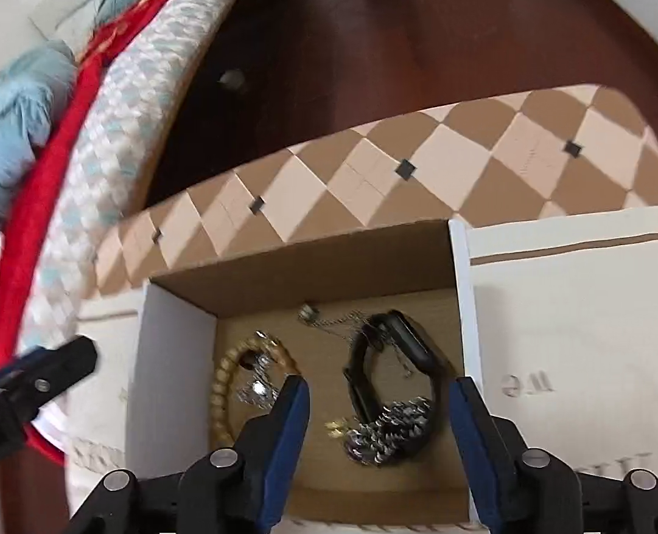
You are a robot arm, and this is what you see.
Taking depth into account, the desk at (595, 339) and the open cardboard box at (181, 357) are 0.246 m apart.
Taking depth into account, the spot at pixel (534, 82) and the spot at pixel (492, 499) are 1.037 m apart.
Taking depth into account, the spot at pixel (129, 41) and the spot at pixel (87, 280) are 0.662 m apart.
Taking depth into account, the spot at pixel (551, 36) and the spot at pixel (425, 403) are 1.206 m apart.
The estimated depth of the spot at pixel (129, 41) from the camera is 0.685 m.
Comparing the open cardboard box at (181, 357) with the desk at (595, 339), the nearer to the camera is the desk.
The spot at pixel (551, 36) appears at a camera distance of 0.845 m.
